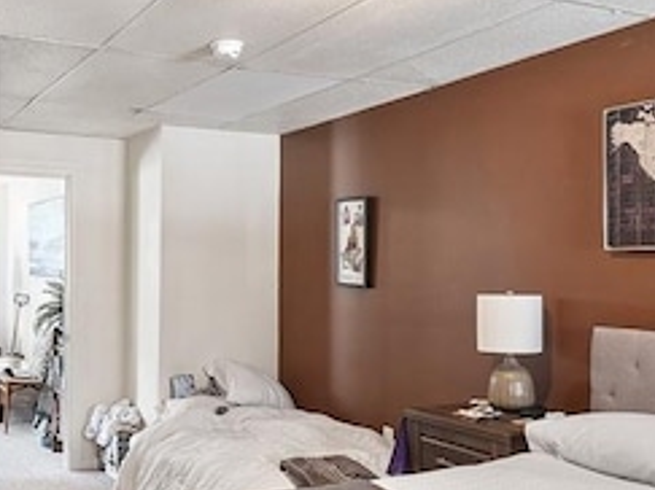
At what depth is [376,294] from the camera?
15.3ft

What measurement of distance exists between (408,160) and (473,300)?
883mm

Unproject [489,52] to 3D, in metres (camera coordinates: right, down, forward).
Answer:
(0.68, -0.82, 3.62)

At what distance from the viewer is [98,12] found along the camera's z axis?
9.87ft

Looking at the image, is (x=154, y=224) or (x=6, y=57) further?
(x=154, y=224)

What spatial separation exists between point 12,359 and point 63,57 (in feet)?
14.7

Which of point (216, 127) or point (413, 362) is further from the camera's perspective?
point (216, 127)

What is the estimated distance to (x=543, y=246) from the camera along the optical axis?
3.61 m

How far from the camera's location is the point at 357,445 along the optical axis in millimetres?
4278

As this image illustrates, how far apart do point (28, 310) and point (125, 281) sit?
2148 millimetres

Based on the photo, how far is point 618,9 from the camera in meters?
3.05

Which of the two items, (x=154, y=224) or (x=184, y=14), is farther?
(x=154, y=224)

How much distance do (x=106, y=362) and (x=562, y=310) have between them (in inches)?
129

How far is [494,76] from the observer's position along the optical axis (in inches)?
153

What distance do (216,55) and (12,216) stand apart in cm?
488

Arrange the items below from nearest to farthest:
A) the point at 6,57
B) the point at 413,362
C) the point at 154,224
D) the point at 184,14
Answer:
the point at 184,14
the point at 6,57
the point at 413,362
the point at 154,224

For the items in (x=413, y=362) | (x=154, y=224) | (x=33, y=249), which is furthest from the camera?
(x=33, y=249)

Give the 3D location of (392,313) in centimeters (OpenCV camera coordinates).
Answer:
(34, 37, 454)

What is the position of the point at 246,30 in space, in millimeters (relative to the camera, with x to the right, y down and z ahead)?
(-321, -832, 3268)

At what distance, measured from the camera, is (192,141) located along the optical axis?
209 inches

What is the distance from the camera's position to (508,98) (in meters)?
3.80

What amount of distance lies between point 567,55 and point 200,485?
2.48 m

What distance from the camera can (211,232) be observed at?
5395 mm
